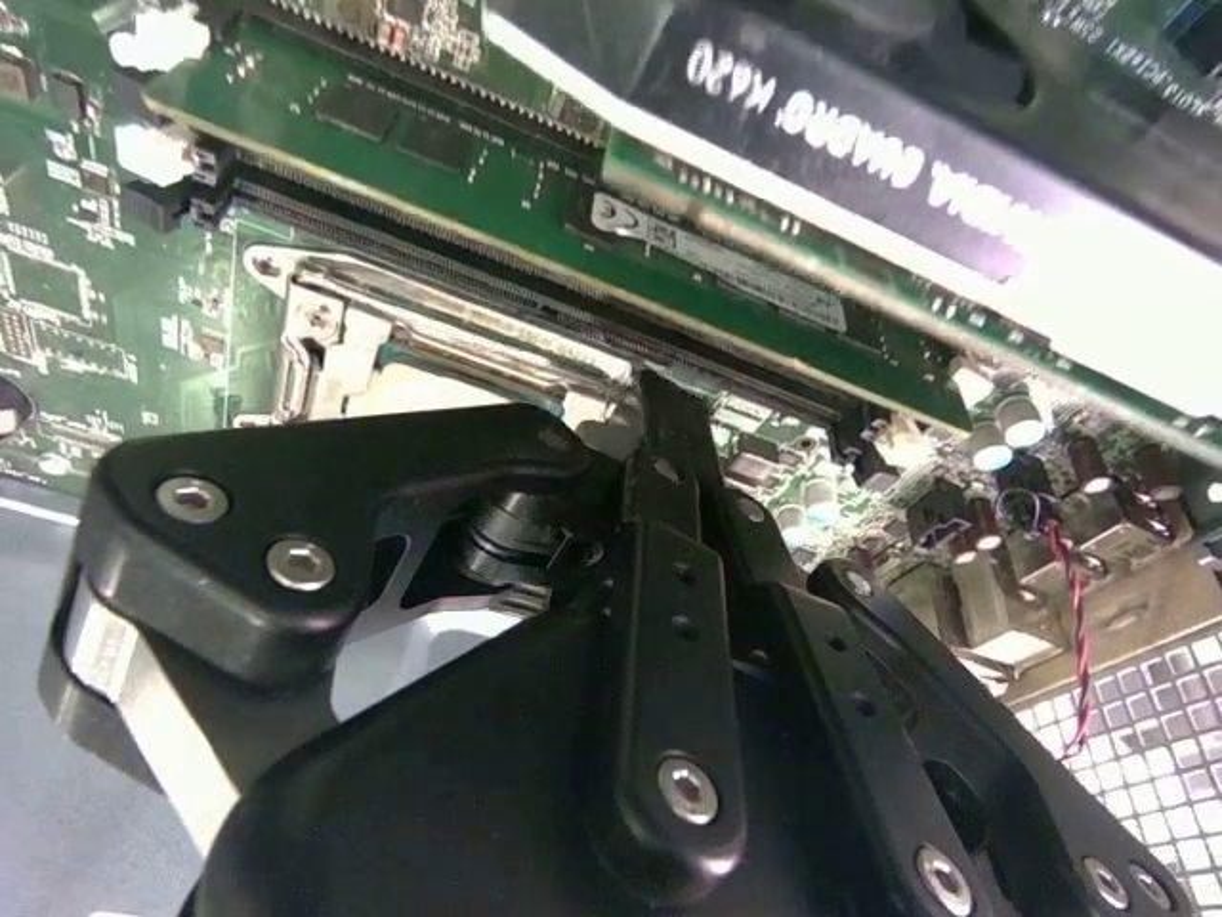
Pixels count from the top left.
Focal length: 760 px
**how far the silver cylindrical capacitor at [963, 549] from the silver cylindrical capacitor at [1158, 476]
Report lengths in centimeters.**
4.5 centimetres

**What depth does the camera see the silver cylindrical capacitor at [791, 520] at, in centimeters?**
20.0 centimetres

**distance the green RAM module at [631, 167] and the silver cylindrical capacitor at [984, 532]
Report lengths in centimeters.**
16.7 centimetres

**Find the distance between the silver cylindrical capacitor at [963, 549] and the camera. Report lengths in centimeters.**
19.3 centimetres

